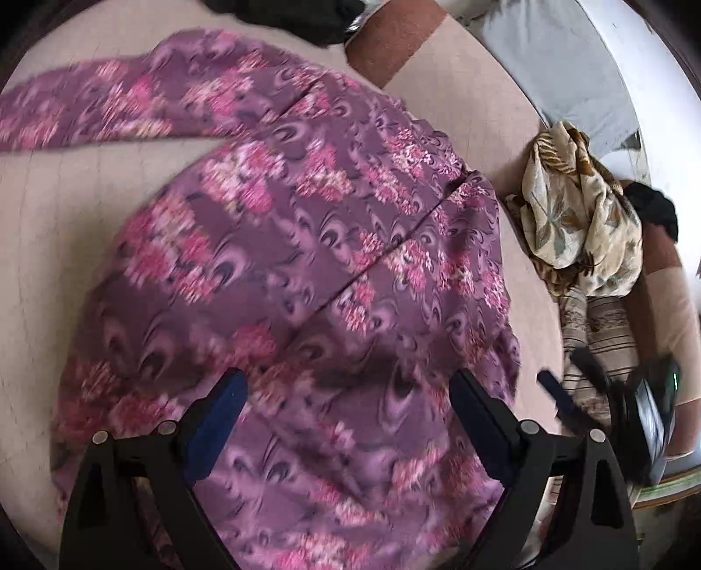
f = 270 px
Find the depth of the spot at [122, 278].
106 mm
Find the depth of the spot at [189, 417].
69 mm
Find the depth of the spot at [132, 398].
98 mm
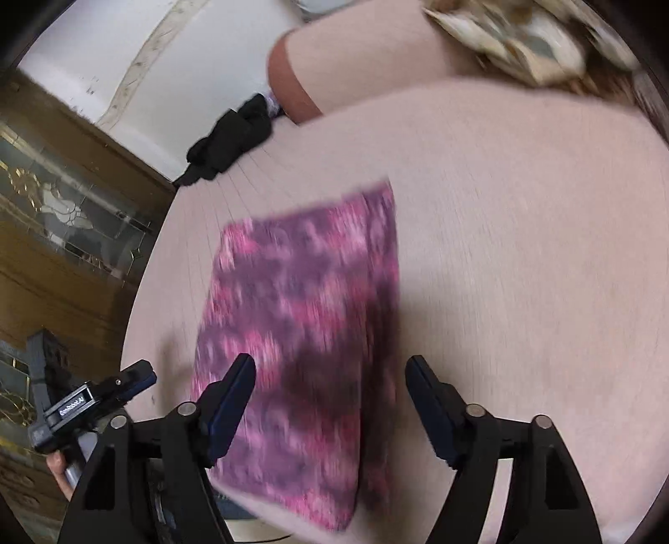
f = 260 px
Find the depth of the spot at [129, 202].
876 mm
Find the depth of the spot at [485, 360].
157 mm
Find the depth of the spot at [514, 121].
221 mm
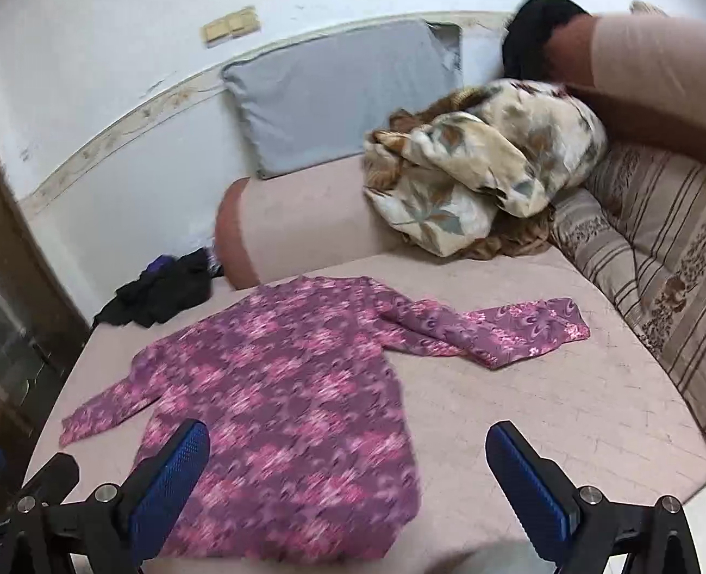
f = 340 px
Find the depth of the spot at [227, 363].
546 mm
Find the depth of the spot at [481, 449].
324 mm
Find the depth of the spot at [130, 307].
778 mm
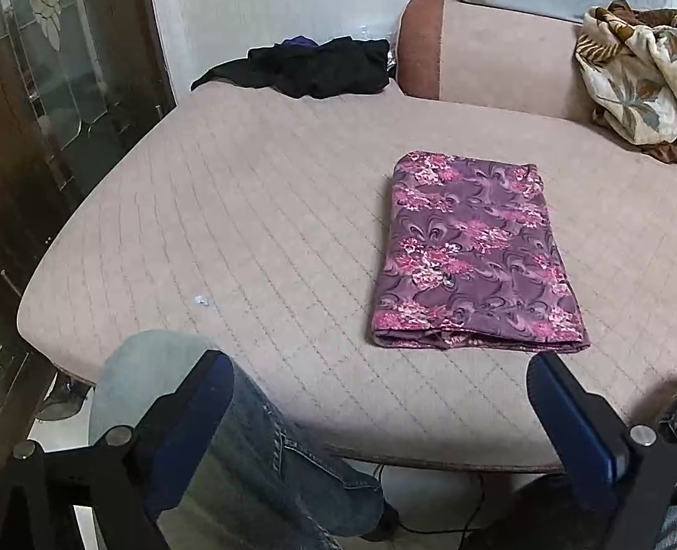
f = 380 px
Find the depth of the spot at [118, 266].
485 mm
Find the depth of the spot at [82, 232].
547 mm
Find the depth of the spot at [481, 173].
496 mm
